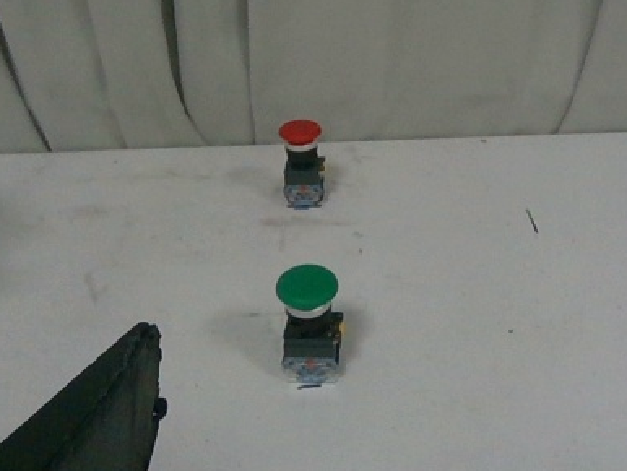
How far ahead of your fingertips is the round cap at (307, 286), counting only the way the gripper faces?
Answer:
236 mm
Is the round cap at (307, 286) leftwards compared to the claw? Write 1 for yes and 0 for no.
Answer:
1
